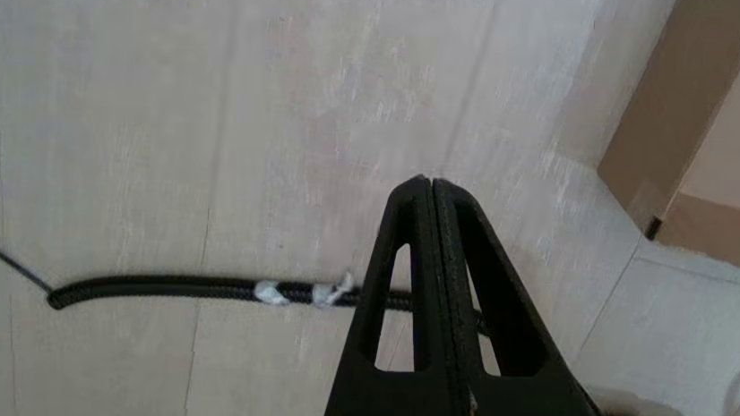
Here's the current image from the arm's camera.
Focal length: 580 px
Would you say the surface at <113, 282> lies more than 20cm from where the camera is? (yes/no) yes
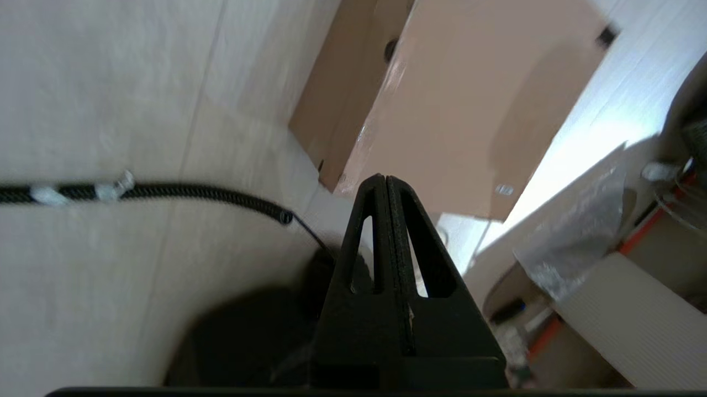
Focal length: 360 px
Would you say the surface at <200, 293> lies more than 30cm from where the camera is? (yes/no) yes
